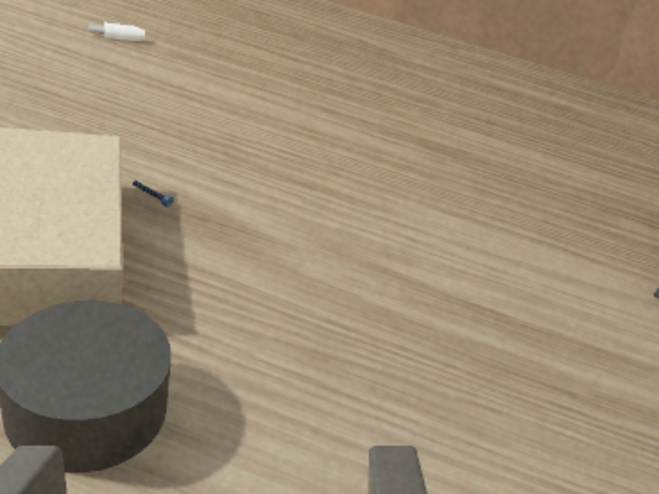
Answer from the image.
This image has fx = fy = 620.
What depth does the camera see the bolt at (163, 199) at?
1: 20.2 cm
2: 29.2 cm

2: 29.2 cm

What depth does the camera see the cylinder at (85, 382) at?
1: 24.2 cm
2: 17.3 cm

2: 17.3 cm

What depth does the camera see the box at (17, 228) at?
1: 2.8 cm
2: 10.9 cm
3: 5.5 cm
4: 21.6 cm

4: 21.6 cm

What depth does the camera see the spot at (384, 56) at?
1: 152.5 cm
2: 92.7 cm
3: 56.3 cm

3: 56.3 cm

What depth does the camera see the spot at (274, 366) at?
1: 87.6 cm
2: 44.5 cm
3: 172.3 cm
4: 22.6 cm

4: 22.6 cm

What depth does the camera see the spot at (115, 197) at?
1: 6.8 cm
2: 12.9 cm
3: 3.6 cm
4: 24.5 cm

4: 24.5 cm

